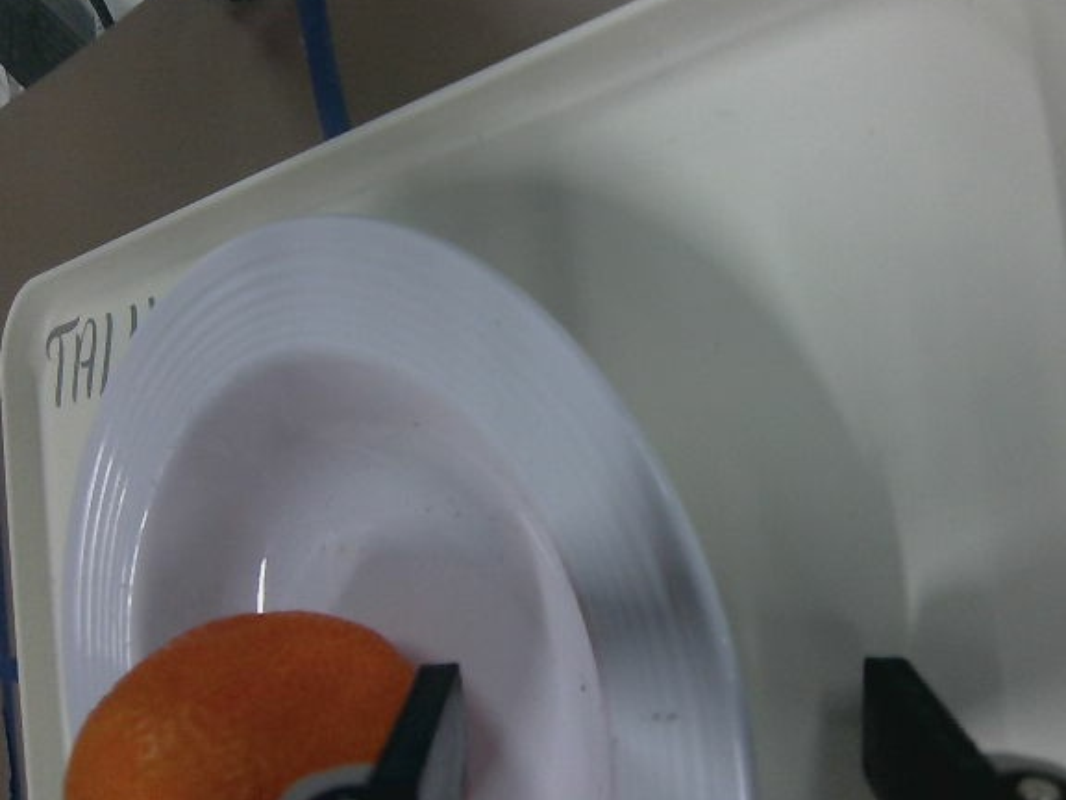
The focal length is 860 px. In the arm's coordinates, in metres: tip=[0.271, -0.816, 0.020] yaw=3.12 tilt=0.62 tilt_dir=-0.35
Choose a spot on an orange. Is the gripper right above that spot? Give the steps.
Orange: at (252, 702)
Going straight down, the gripper lands at: (659, 697)
Error right in the image ≈ -0.070 m
Error up in the image ≈ -0.001 m
Image right, in the arm's axes = (cos(yaw), sin(yaw)) = (cos(3.12), sin(3.12)) = (-1.000, 0.022)
Image up, in the arm's axes = (-sin(yaw), cos(yaw)) = (-0.022, -1.000)
Move = error right × image right + error up × image up = -0.070 × (-1.000, 0.022) + (-0.001) × (-0.022, -1.000) = (0.070, -0.001) m
Target = tip + move = (0.271, -0.816) + (0.070, -0.001) = (0.341, -0.817) m
Distance to move = √(0.070² + (-0.001)²) = 0.070 m
Lined up (within 0.02 m)? 0.070 ≥ 0.02, so no
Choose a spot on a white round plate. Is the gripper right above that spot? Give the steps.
White round plate: at (347, 428)
Going straight down, the gripper lands at: (659, 697)
Error right in the image ≈ -0.096 m
Error up in the image ≈ 0.054 m
Image right, in the arm's axes = (cos(yaw), sin(yaw)) = (cos(3.12), sin(3.12)) = (-1.000, 0.022)
Image up, in the arm's axes = (-sin(yaw), cos(yaw)) = (-0.022, -1.000)
Move = error right × image right + error up × image up = -0.096 × (-1.000, 0.022) + 0.054 × (-0.022, -1.000) = (0.095, -0.056) m
Target = tip + move = (0.271, -0.816) + (0.095, -0.056) = (0.366, -0.872) m
Distance to move = √(0.095² + (-0.056)²) = 0.110 m
Lined up (within 0.02 m)? 0.110 ≥ 0.02, so no
